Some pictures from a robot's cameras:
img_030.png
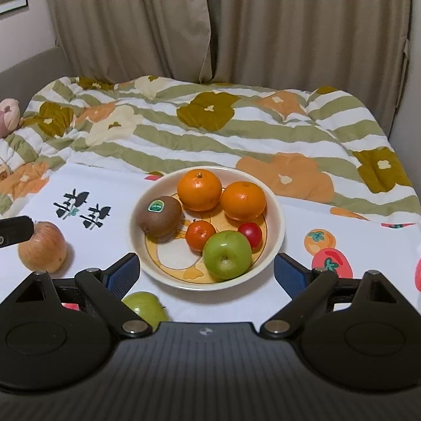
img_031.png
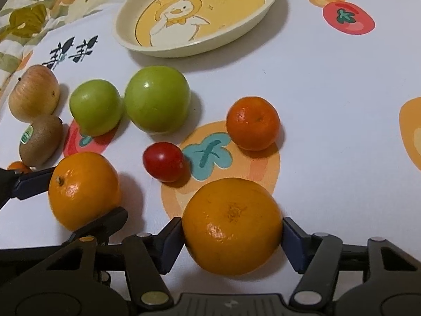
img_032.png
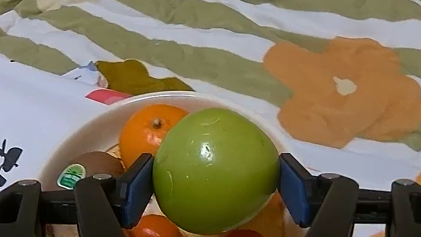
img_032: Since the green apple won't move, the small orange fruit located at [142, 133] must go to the right in the image to meet it.
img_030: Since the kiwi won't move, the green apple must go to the left in the image to meet it.
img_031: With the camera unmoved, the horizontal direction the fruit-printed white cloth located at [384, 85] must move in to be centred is left.
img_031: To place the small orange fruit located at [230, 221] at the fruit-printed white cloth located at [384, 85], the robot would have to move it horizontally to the right in the image.
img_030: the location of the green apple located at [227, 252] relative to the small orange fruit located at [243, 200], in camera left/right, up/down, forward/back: 1.0 inches to the left, 2.0 inches down and 2.3 inches back
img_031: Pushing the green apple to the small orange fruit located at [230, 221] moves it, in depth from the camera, closer
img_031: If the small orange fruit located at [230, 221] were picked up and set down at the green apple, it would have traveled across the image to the left.
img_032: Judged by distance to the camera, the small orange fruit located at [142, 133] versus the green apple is farther.
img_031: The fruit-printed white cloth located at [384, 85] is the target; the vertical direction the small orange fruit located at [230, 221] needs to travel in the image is up.
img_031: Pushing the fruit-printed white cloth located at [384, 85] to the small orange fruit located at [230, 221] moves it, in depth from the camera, closer
